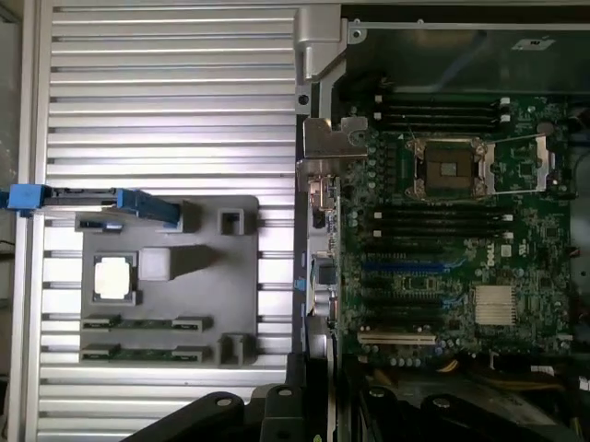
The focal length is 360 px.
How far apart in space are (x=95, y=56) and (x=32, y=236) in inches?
9.65

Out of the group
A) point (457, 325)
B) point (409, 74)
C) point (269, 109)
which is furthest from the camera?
point (269, 109)

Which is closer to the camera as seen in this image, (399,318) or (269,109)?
(399,318)

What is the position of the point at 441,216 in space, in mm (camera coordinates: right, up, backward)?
(172, 10, -424)

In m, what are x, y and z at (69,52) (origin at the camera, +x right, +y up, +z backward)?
(-0.292, 0.226, -0.467)

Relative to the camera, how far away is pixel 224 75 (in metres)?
0.457

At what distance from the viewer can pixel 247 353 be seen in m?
0.421

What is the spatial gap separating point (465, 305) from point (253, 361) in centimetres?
25.7

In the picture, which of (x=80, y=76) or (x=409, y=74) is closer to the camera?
(x=409, y=74)

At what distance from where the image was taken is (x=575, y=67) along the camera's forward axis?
0.363 metres

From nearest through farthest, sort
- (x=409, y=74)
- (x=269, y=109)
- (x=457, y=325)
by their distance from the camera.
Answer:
1. (x=409, y=74)
2. (x=457, y=325)
3. (x=269, y=109)

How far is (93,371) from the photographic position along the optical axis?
17.55 inches

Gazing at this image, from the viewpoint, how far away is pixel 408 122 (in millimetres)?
427

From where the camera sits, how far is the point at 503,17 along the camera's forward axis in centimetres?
28.6

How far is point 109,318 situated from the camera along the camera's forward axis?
427 mm

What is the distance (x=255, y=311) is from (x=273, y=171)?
0.172 m

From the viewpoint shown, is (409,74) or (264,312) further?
(264,312)

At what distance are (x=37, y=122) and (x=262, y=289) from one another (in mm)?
362

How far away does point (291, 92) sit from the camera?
17.85 inches

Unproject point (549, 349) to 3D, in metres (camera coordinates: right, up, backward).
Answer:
(0.297, -0.144, -0.417)

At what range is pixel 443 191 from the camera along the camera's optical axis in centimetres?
42.5

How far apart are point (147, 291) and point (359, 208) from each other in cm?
27.6

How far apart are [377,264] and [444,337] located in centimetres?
11.5
